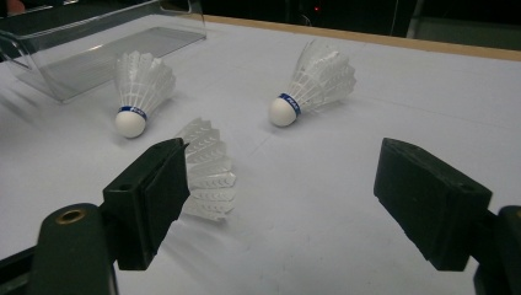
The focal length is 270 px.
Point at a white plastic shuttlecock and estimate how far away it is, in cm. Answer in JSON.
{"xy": [209, 204], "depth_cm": 16.8}
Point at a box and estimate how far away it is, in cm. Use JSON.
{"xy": [64, 41], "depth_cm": 28.8}
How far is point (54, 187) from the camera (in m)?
0.207
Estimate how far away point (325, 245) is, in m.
0.153
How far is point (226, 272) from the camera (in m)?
0.146
